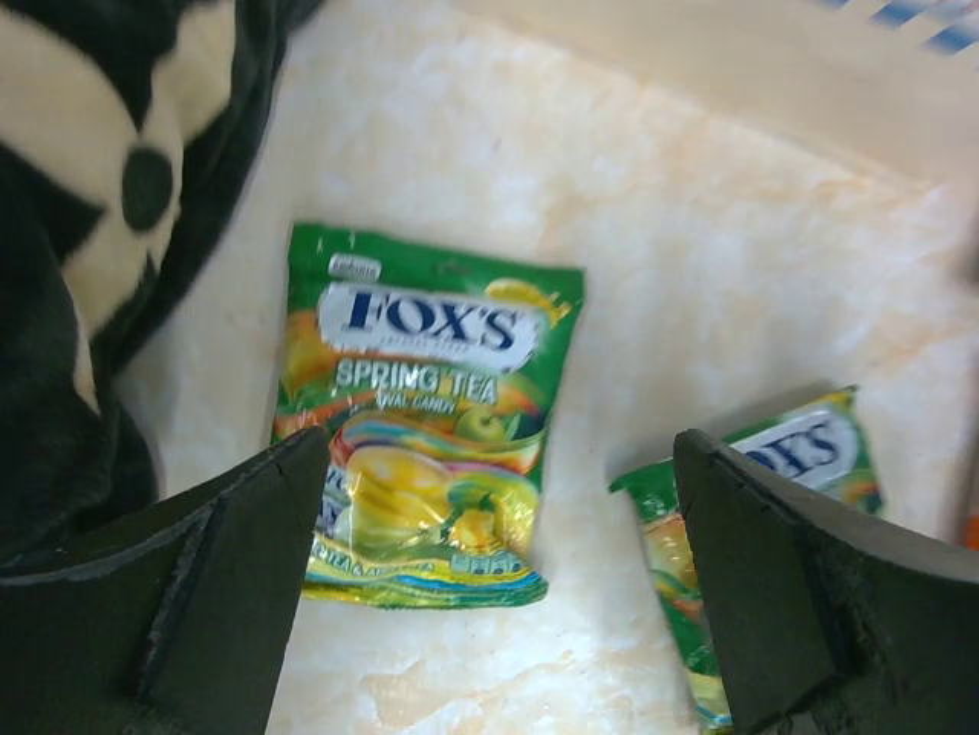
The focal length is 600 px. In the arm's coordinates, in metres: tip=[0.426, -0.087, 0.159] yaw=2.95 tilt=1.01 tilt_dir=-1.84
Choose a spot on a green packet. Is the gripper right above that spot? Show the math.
Green packet: at (426, 351)
Spot straight below the gripper: (472, 446)
Offset right in the picture: about -0.020 m
Offset up in the picture: about 0.040 m
Picture right, in the arm's axes = (cos(yaw), sin(yaw)) = (cos(2.95), sin(2.95)) = (-0.982, 0.190)
Picture up, in the arm's axes = (-sin(yaw), cos(yaw)) = (-0.190, -0.982)
Move = offset right * picture right + offset up * picture up = -0.020 * (-0.982, 0.190) + 0.040 * (-0.190, -0.982) = (0.012, -0.043) m
Goal = tip + move = (0.426, -0.087) + (0.012, -0.043) = (0.438, -0.130) m
Distance to move = sqrt(0.012^2 + (-0.043)^2) = 0.045 m
Lined up (within 0.02 m)? 0.045 >= 0.02, so no
